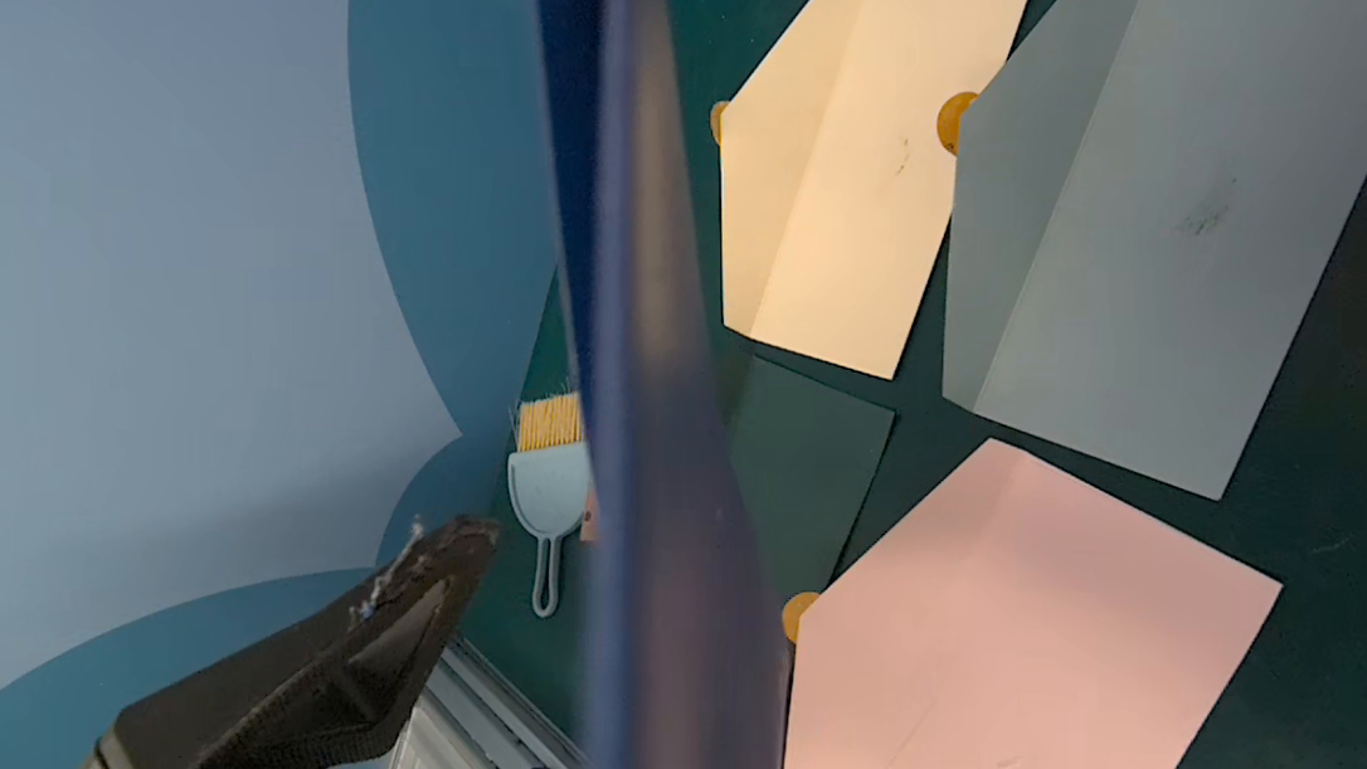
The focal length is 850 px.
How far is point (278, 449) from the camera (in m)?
0.664
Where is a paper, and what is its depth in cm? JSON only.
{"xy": [1178, 122], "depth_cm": 35.8}
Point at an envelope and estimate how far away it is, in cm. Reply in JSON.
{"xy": [835, 159], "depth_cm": 49.6}
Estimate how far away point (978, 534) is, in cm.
39.4
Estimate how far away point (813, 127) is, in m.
0.503
